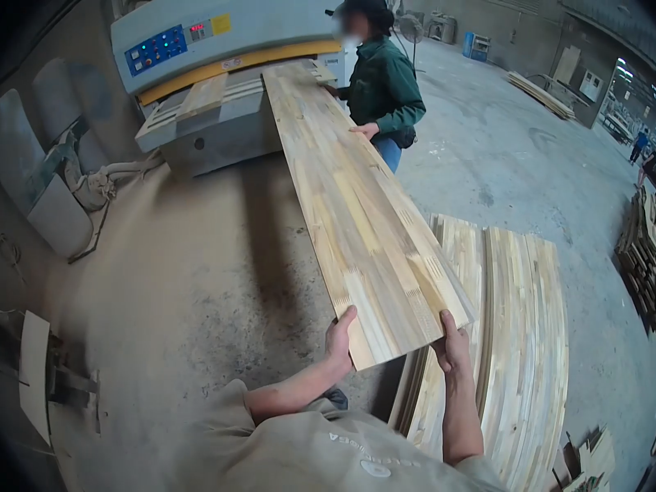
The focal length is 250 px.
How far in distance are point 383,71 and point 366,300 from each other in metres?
0.857

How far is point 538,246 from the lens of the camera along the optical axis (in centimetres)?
125.4

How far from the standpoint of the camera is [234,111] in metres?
1.334

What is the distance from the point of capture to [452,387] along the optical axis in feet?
1.331

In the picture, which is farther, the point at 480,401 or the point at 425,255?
the point at 480,401

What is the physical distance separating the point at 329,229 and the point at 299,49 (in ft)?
6.181

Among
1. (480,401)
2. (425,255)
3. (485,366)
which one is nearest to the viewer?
(425,255)

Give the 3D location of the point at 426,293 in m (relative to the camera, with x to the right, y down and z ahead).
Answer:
(0.216, 0.105, 0.519)

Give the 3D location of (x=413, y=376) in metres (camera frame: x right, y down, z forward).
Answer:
(0.427, 0.665, 1.104)

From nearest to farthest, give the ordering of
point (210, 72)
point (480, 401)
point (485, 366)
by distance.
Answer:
point (480, 401)
point (485, 366)
point (210, 72)

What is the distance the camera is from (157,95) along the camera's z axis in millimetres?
1559

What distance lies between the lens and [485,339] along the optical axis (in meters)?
1.044

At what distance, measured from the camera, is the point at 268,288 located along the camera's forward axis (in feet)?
5.641

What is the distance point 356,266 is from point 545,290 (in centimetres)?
138.2

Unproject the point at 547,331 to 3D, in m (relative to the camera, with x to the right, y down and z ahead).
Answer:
(1.239, 0.486, 0.954)

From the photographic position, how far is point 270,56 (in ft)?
5.288

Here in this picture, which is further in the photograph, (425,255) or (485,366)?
(485,366)

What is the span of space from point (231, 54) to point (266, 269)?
1.816 metres

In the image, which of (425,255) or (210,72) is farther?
(210,72)

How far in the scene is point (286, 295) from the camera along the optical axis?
1672 mm

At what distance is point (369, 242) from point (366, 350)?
0.850 feet

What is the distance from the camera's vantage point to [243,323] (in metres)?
1.565

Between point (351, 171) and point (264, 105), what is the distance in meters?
1.681
